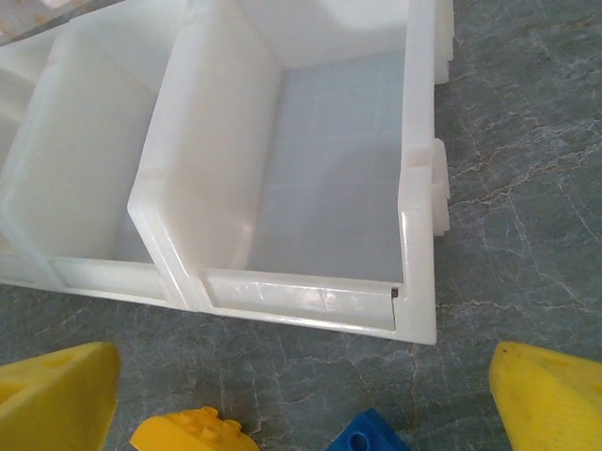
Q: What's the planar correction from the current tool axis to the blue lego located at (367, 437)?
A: Right: 1.0 inches, down: 2.7 inches.
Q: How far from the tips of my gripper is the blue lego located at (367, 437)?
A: 3.1 inches.
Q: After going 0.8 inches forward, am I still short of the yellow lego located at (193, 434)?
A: Yes.
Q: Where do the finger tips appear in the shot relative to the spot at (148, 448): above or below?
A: Above.
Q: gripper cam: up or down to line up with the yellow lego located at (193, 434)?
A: Down.
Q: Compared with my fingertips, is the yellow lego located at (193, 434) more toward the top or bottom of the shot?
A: Bottom.
